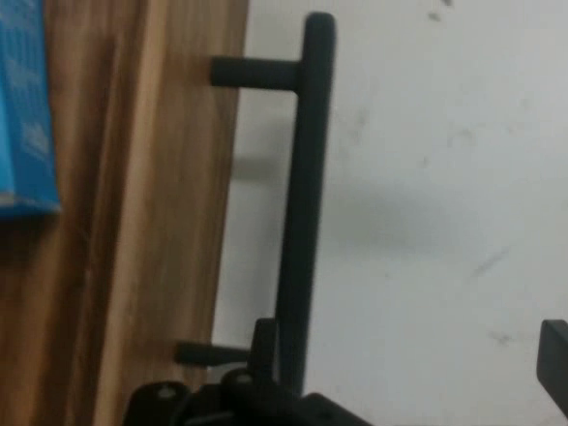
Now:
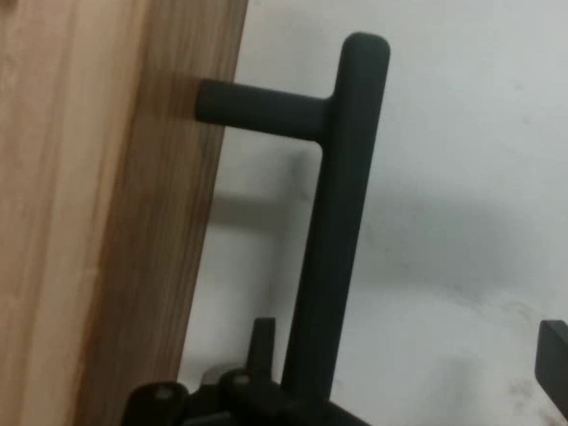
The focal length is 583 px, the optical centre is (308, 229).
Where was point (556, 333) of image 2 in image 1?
on the gripper
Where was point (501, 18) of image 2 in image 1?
out of view
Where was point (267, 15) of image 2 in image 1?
out of view
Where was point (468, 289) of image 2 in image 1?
out of view
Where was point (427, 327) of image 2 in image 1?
out of view
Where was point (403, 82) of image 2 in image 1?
out of view
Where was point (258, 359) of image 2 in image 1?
on the gripper
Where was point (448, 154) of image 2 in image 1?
out of view
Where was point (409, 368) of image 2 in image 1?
out of view
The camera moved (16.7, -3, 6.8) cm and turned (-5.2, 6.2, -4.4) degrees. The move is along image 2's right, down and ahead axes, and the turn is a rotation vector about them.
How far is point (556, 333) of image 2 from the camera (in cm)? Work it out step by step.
Same point in image 1: it moves with the camera, so can't triangulate
Depth by eye: about 16.0 cm
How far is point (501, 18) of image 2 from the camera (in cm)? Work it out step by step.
Same point in image 1: out of view, so can't triangulate
Depth by eye: about 25.6 cm
